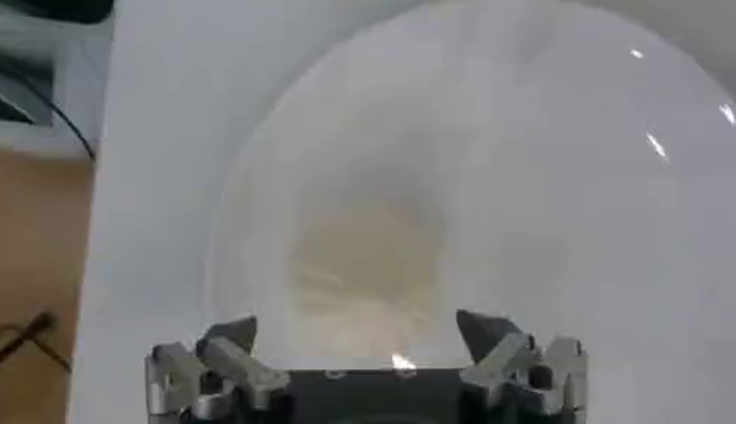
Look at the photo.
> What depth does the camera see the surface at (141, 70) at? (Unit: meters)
Depth: 0.266 m.
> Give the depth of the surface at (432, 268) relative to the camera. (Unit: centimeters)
Maybe 27.7 cm.
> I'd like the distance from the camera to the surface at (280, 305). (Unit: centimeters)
Depth: 26.7 cm.
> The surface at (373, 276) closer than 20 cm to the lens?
no
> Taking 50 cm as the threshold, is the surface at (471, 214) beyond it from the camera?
no
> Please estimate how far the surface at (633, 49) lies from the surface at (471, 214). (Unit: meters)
~0.116 m
